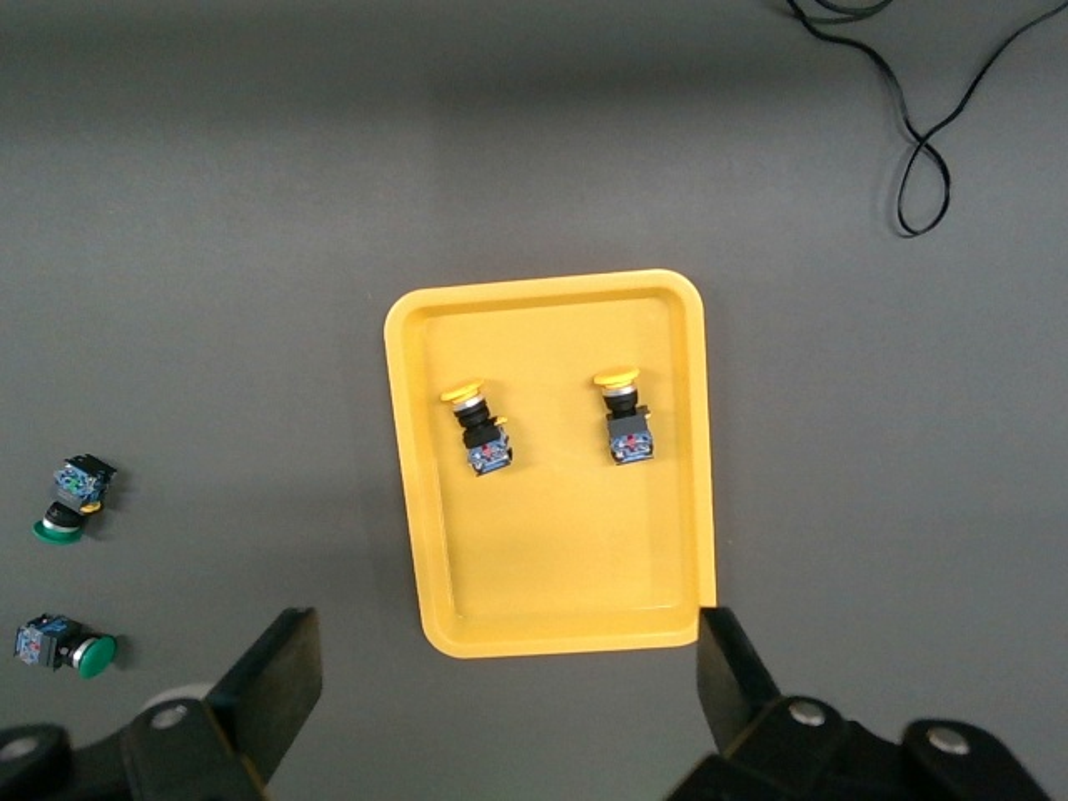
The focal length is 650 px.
Is the yellow tray small enough across to fit a 0.4m opening? (Y/N) Y
Guess how far the yellow tray is from the lens. Measure in m. The camera is 0.599m from the yellow tray.
